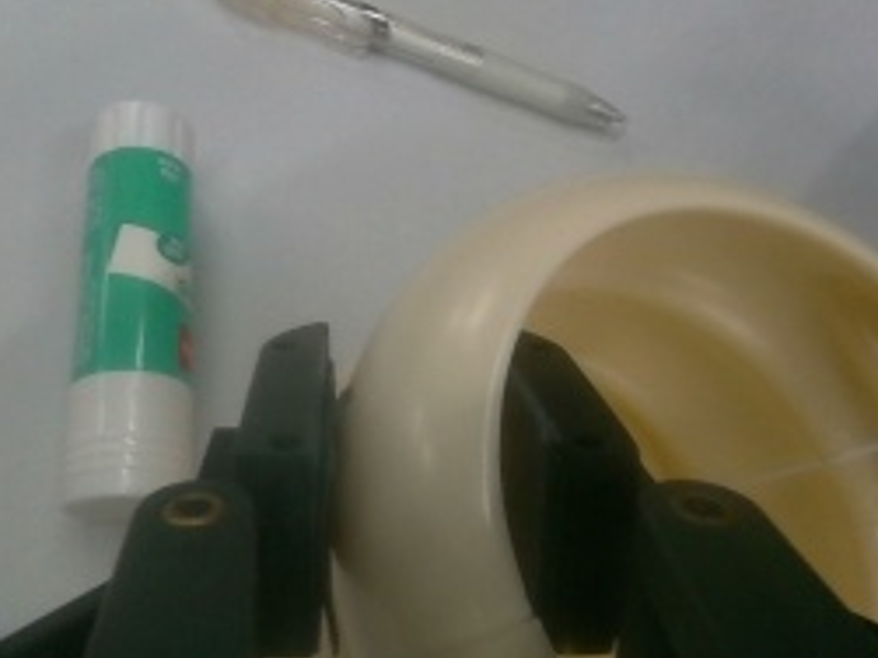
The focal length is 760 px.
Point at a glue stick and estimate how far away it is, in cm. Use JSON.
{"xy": [134, 327], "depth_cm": 15.8}
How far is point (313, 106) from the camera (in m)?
0.227
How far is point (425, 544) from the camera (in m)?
0.069
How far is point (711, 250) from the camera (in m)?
0.101
